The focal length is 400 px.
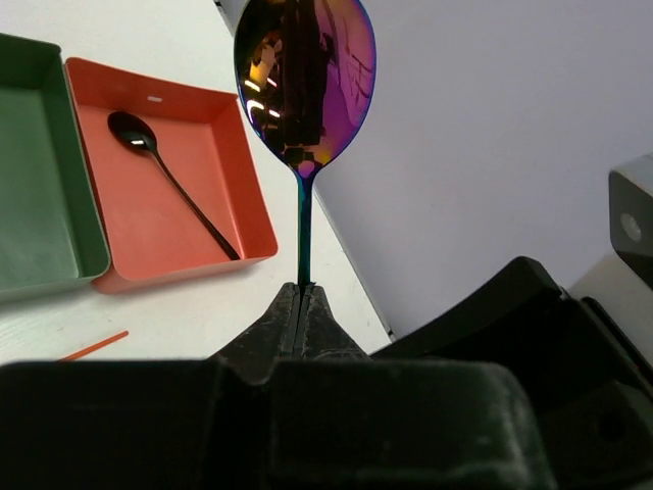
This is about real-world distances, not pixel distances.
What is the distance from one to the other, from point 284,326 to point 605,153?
20.55 inches

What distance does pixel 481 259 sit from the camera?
0.59 m

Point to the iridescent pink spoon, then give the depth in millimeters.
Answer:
(304, 71), 106 millimeters

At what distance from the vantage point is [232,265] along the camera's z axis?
435 mm

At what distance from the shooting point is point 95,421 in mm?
31

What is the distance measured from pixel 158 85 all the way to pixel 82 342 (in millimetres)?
256

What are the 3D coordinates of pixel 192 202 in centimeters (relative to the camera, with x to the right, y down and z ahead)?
(-14.2, -5.2, 44.9)

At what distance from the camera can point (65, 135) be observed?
0.34 metres

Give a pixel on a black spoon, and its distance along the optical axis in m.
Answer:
(174, 184), 0.442 m

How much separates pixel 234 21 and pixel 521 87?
1.463 ft

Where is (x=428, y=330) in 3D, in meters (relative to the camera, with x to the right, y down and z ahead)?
(0.046, 0.034, 0.169)

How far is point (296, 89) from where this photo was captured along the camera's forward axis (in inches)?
4.28

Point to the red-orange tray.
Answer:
[123, 226]

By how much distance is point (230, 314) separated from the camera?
453 mm

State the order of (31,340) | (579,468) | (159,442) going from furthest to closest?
1. (31,340)
2. (579,468)
3. (159,442)

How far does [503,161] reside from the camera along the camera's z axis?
0.53 metres

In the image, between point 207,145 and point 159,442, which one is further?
point 207,145

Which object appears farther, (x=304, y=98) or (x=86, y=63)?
(x=86, y=63)

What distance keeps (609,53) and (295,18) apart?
1.602ft

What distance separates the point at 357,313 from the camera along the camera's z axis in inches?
24.50
